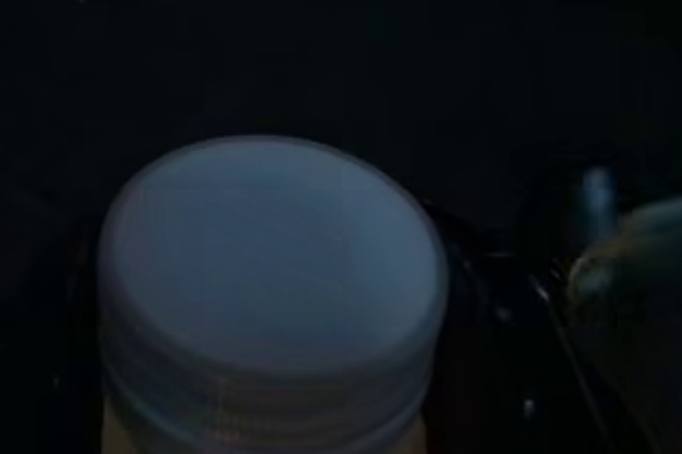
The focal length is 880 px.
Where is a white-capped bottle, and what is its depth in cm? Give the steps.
Pixel: (272, 325)
Edge pixels: (108, 399), (420, 420)
Span in the image = sqrt((420 - 108)^2 + (420 - 399)^2) = 313 px
Actual span ≈ 2.9 cm
Distance = focal length * actual span / span in the image = 880 * 2.9 / 313 = 8.2 cm
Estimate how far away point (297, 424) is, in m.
0.077
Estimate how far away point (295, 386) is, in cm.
7.5
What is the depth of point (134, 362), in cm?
7.8
